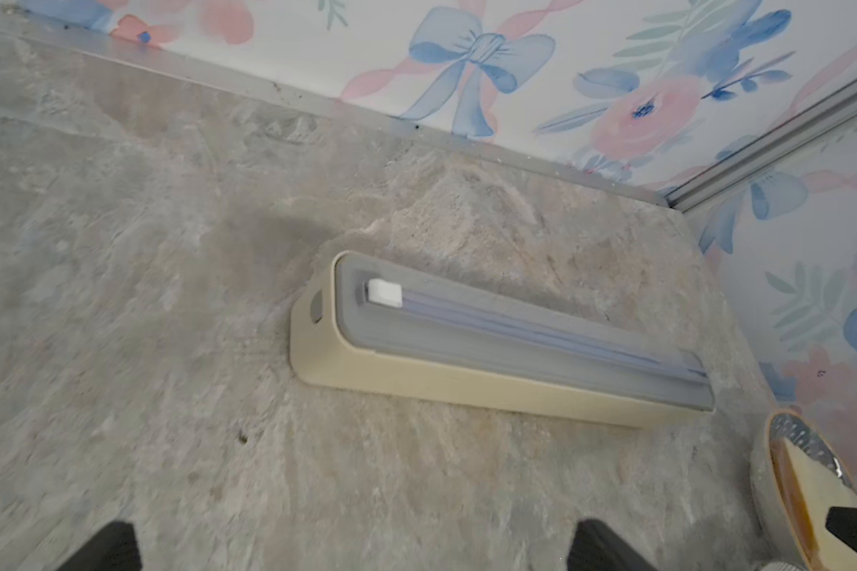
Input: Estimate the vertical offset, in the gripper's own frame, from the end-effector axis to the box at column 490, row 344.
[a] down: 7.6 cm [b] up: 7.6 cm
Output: [a] down: 7.6 cm
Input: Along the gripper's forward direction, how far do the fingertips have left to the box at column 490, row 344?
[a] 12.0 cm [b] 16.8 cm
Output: [b] 16.8 cm
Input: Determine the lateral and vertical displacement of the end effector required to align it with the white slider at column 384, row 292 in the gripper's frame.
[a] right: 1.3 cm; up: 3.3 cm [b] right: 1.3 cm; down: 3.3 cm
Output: [b] right: 1.3 cm; down: 3.3 cm
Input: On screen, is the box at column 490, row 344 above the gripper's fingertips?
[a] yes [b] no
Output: [a] yes
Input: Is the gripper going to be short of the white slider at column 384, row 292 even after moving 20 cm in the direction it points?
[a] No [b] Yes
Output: [a] No
